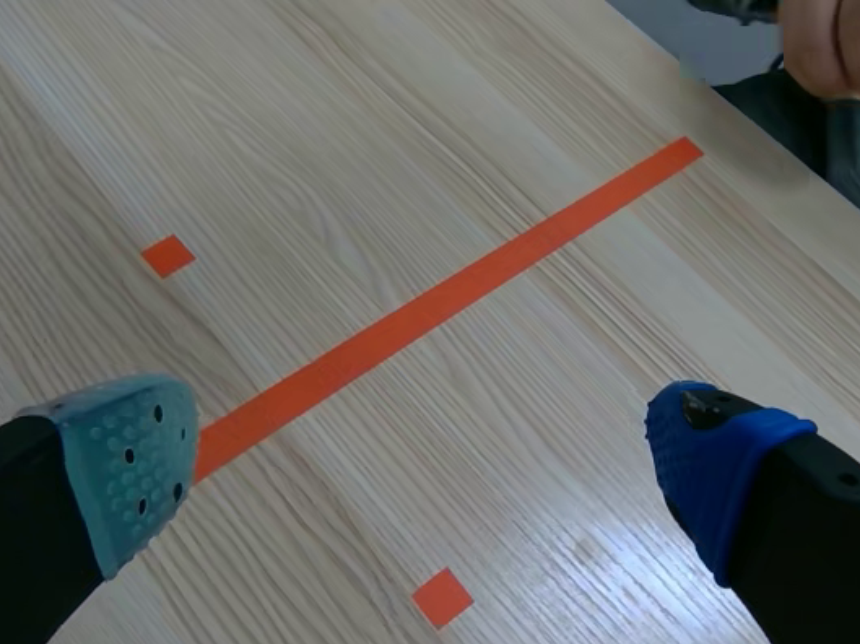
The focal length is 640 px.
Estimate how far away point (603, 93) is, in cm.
45.9
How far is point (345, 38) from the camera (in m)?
0.430
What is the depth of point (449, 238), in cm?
36.9
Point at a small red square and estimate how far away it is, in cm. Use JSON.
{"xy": [441, 597], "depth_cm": 27.7}
